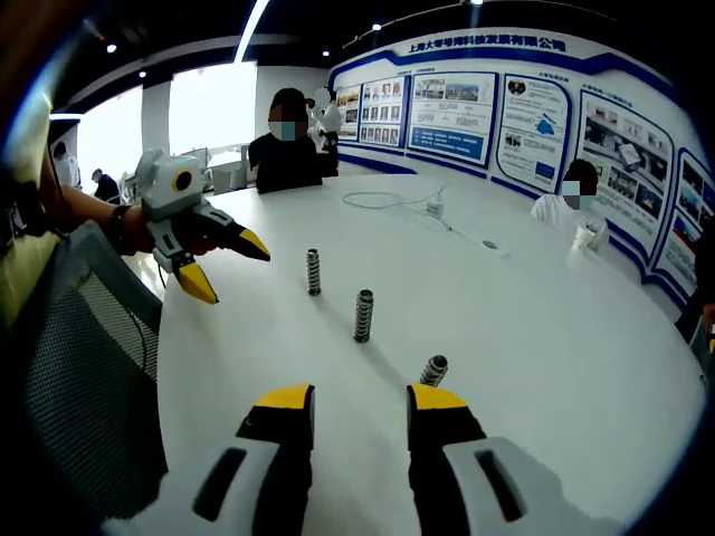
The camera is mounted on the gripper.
In this image, the depth of the point at x=525, y=354 is roughly 21.3cm.
From the viewpoint of this photo, the point at x=368, y=213 is 54.3cm away.
The point at x=540, y=259 lies at roughly 43.1cm from the camera.
